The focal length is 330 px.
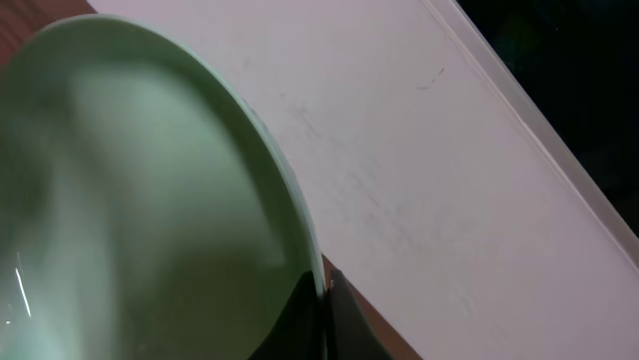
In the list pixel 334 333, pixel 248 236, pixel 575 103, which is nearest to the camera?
pixel 334 333

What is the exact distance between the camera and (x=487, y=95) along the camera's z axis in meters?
0.388

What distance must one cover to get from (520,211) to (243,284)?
434 mm

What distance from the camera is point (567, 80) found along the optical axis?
38.2cm

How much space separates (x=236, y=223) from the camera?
112mm

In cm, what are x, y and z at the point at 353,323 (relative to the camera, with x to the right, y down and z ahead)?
(0.7, 2.8, 6.3)

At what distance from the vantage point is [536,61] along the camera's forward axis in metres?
0.384

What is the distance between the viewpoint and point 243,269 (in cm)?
11.4

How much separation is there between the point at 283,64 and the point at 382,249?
0.319 m

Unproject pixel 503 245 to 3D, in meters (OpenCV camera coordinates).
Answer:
(0.265, 0.095, 0.456)

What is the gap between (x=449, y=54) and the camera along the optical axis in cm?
38.2

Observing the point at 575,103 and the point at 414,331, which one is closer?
the point at 575,103

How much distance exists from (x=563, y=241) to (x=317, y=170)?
350 mm

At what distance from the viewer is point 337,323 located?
0.064 meters

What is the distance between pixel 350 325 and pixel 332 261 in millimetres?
510

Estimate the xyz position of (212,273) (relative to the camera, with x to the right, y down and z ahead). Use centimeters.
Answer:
(-3.8, 3.5, 11.8)

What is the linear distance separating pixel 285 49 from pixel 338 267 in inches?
14.17

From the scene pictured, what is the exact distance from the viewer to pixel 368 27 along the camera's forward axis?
0.396m

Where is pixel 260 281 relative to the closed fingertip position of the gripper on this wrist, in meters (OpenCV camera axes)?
(-0.020, 0.001, 0.018)

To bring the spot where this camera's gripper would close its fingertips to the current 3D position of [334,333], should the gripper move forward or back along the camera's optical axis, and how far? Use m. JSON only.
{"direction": "back", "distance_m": 0.032}

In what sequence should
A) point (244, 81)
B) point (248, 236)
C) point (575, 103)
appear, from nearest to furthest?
point (248, 236) → point (575, 103) → point (244, 81)

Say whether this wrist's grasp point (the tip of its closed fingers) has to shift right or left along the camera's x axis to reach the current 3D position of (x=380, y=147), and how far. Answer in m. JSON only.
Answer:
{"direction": "right", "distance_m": 0.090}

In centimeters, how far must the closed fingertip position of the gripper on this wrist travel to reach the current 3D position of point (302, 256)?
1.6

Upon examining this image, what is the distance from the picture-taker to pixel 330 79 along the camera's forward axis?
435 millimetres

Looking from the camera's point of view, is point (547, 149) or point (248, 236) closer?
point (248, 236)

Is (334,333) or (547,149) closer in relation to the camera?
(334,333)
